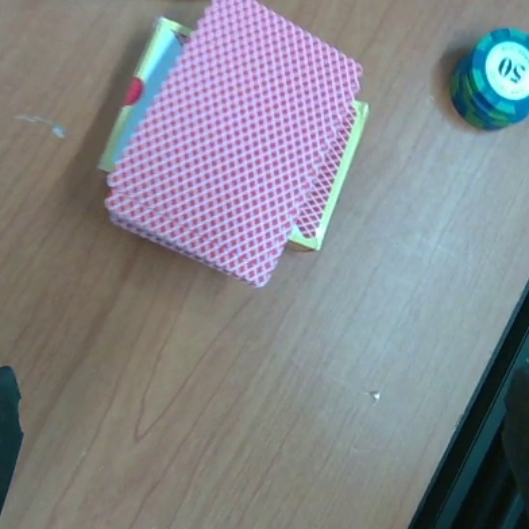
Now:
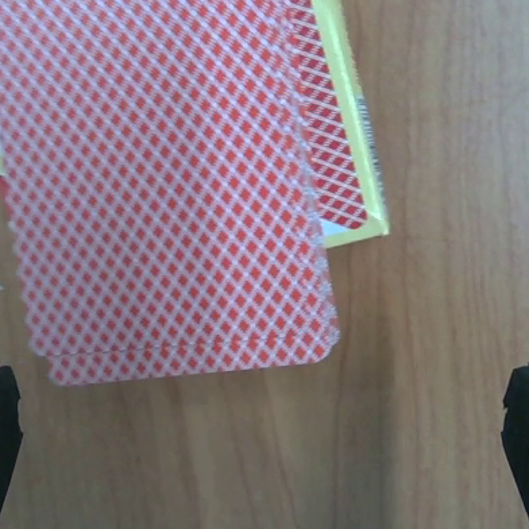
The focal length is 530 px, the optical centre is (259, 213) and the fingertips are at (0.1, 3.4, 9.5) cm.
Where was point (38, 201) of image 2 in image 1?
[171, 109]
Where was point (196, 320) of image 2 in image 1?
[211, 224]
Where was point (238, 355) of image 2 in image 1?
[219, 255]
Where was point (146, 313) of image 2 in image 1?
[187, 203]
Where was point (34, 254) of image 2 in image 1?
[148, 132]
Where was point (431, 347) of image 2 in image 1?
[289, 332]
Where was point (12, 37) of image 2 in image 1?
[218, 27]
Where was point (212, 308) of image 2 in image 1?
[223, 224]
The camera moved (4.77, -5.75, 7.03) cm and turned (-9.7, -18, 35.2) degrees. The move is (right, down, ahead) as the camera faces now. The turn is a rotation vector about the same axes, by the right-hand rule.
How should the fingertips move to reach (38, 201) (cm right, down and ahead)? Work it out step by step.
Same point in image 1: (171, 109)
Lens distortion: small
Without the rotation = (171, 109) rotated by (9.7, 18, -35.2) degrees = (256, 42)
Disparity in x = 256 - 38 = 218 px
Pixels from centre = 256 - 259 = -3 px
Depth = (focal length * move right - pixels from centre * move ahead) / disparity = (530 * 4.77 - (-3) * 7.03) / 218 = (2528.1 - (-21.09)) / 218 = 2549.19 / 218 = 11.7 cm
Right of the camera = (x - centre x) * depth / focal length = (38 - 259) * 11.7 / 530 = -4.9 cm
Down from the camera = (y - centre y) * depth / focal length = (201 - 213) * 11.7 / 530 = -0.3 cm
Offset = (right, down, depth) - fingertips = (-4.9, -0.3, 11.7) - (0.1, 3.4, 9.5) = (-5.0, -3.7, 2.2) cm
If I closed now, would that point be between the fingertips? no
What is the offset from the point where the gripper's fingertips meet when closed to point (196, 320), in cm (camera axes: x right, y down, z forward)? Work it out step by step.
Same point in image 1: (211, 224)
Lens distortion: small
Without the rotation = (211, 224) rotated by (9.7, 18, -35.2) degrees = (358, 113)
Disparity in y = 113 - 320 = -207 px
Pixels from centre = 113 - 213 = -100 px
Depth = (focal length * move down - pixels from centre * move ahead) / disparity = (530 * (-5.75) - (-100) * 7.03) / (-207) = (-3047.5 - (-703)) / (-207) = -2344.5 / (-207) = 11.3 cm
Right of the camera = (x - centre x) * depth / focal length = (196 - 259) * 11.3 / 530 = -1.3 cm
Down from the camera = (y - centre y) * depth / focal length = (320 - 213) * 11.3 / 530 = 2.3 cm
Offset = (right, down, depth) - fingertips = (-1.3, 2.3, 11.3) - (0.1, 3.4, 9.5) = (-1.4, -1.1, 1.8) cm
If I closed now, would that point be between the fingertips? no
